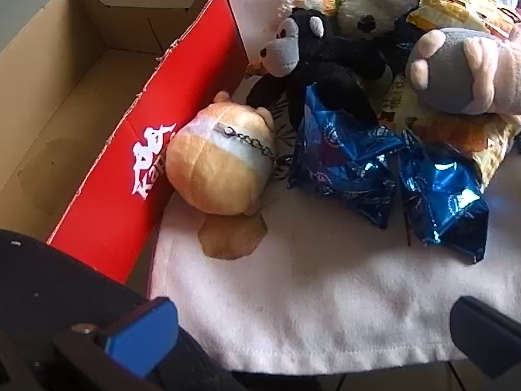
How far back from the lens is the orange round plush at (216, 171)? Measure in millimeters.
321 millimeters

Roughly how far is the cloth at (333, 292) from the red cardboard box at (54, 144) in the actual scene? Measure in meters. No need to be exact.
0.36 meters

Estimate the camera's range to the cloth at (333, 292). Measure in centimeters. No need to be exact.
32 centimeters

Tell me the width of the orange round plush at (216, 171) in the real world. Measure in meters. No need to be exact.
0.08 meters

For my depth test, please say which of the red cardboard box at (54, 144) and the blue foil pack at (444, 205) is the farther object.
the red cardboard box

